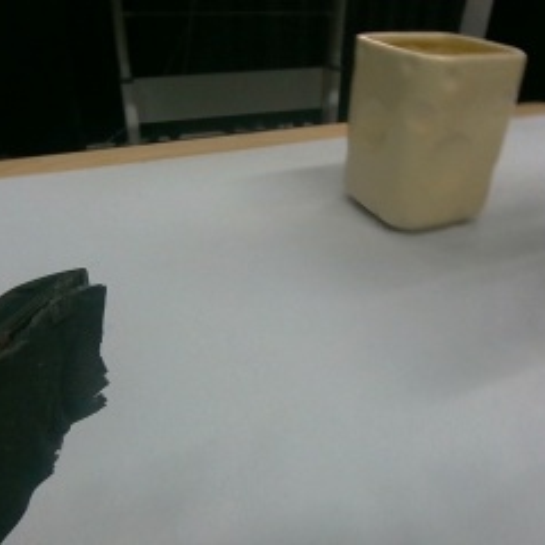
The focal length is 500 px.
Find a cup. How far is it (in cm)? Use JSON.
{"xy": [434, 78], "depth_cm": 26.9}
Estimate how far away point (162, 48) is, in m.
1.602
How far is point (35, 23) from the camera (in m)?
1.439
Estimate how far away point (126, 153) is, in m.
0.485
